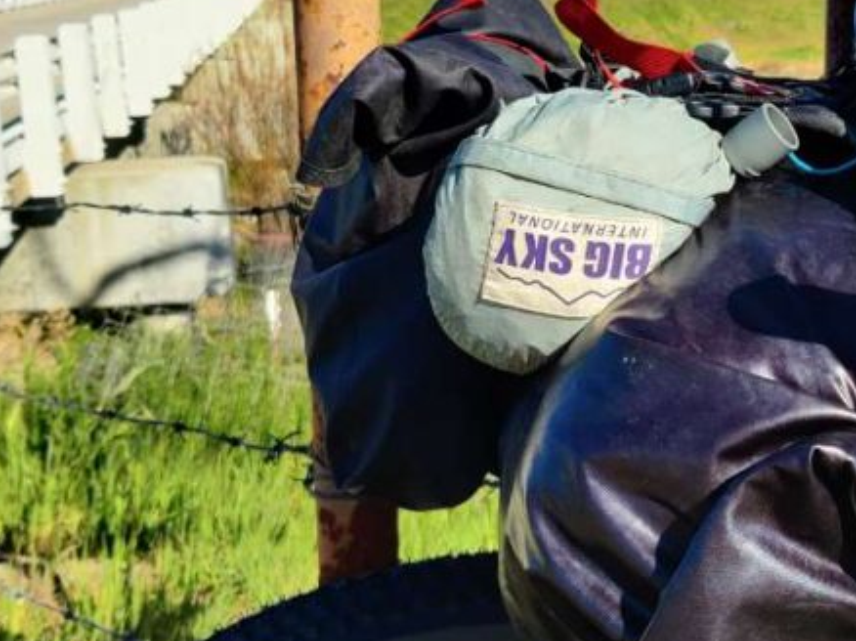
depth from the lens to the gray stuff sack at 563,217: 43.1 inches
